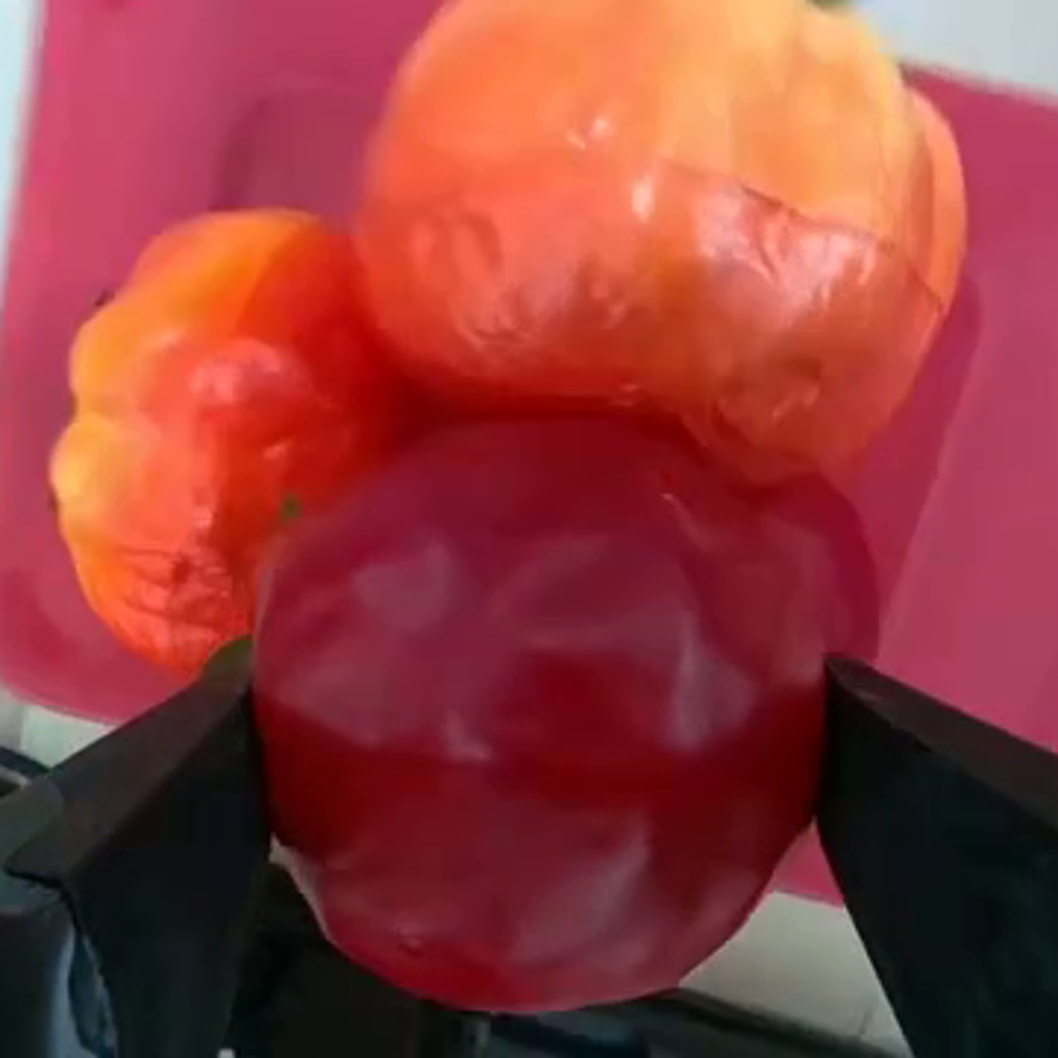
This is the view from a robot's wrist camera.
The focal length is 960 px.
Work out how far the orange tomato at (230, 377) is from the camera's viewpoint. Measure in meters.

approximately 0.136 m

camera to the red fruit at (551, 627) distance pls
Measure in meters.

approximately 0.086 m

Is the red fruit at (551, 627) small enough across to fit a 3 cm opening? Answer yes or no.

no

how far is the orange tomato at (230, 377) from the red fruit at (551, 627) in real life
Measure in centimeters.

approximately 7.2 cm

